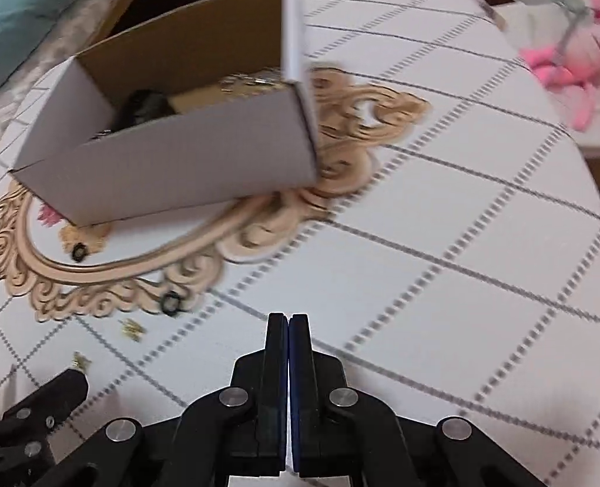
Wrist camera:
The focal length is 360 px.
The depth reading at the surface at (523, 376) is 0.129 metres.
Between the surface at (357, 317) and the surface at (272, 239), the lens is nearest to the surface at (357, 317).
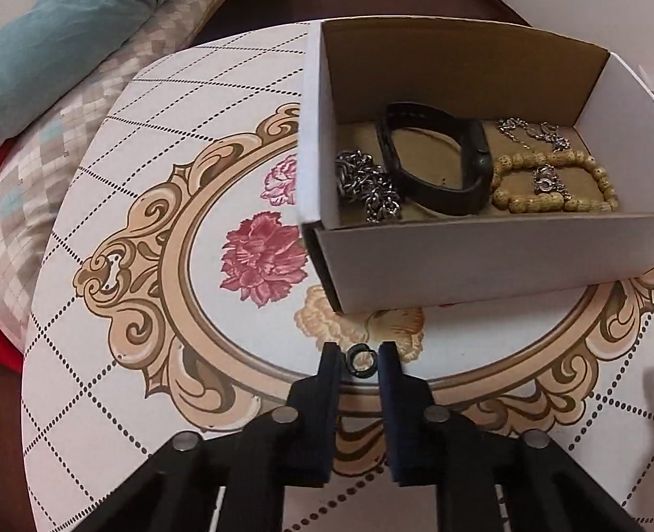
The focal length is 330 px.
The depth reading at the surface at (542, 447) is 0.057 metres.
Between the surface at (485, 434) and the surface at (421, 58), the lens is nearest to the surface at (485, 434).
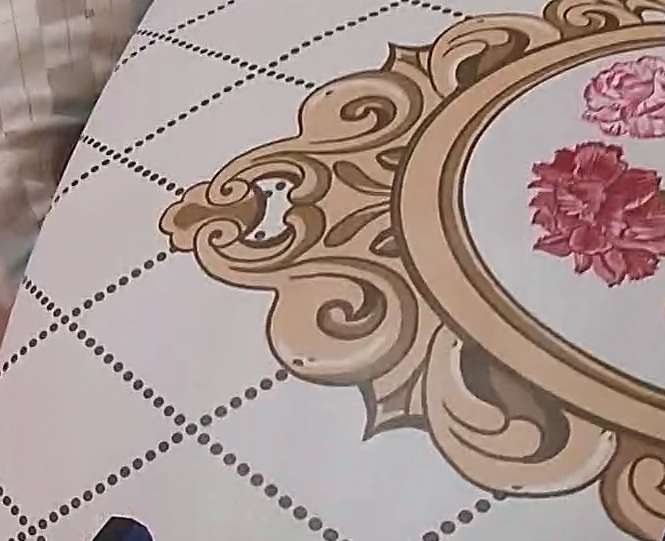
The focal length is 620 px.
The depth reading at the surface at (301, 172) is 0.192 metres.
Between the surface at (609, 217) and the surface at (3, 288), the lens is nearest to the surface at (609, 217).
